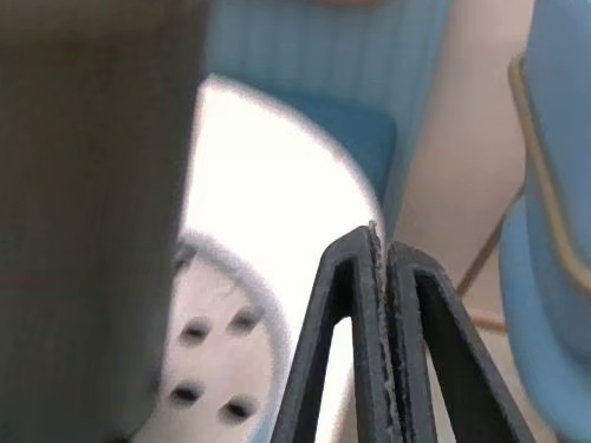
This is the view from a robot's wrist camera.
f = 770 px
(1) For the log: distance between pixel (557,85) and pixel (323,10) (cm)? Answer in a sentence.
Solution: Pixel (557,85) and pixel (323,10) are 48.7 centimeters apart.
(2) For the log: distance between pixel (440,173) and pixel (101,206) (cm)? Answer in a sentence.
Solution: Pixel (440,173) and pixel (101,206) are 120.6 centimeters apart.
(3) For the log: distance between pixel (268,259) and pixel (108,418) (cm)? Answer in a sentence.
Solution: Pixel (268,259) and pixel (108,418) are 18.0 centimeters apart.
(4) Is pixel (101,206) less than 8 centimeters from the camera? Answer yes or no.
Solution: No
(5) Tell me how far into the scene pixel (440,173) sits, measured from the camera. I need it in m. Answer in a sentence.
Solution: Measured from the camera, pixel (440,173) is 1.329 meters away.
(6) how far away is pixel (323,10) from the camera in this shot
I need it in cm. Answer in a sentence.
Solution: The camera sees pixel (323,10) at a depth of 118.3 centimeters.
